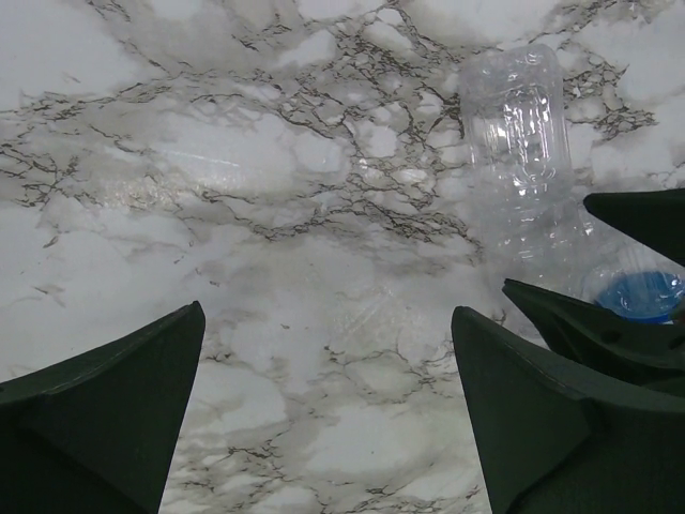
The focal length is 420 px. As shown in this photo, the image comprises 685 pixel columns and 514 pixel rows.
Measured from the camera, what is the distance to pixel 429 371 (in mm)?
319

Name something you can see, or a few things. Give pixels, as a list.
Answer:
- clear bottle (514, 138)

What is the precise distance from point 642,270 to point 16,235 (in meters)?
0.473

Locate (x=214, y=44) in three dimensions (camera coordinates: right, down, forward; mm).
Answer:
(-78, -129, 246)

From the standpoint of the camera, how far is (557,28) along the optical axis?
0.317 meters

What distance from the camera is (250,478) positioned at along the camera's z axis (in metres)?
0.286

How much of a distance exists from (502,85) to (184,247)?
253 millimetres

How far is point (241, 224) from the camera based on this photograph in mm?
264

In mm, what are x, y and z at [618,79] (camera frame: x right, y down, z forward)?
(224, -150, 341)

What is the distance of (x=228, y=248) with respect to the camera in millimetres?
263

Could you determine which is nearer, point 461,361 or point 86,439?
point 86,439

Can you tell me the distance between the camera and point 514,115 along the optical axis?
31.5 centimetres

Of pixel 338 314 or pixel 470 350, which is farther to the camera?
pixel 338 314

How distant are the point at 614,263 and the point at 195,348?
36.4 centimetres

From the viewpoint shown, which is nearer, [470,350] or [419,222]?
[470,350]

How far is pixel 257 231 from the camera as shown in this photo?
267mm

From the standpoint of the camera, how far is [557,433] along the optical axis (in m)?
0.077

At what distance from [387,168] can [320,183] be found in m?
0.049
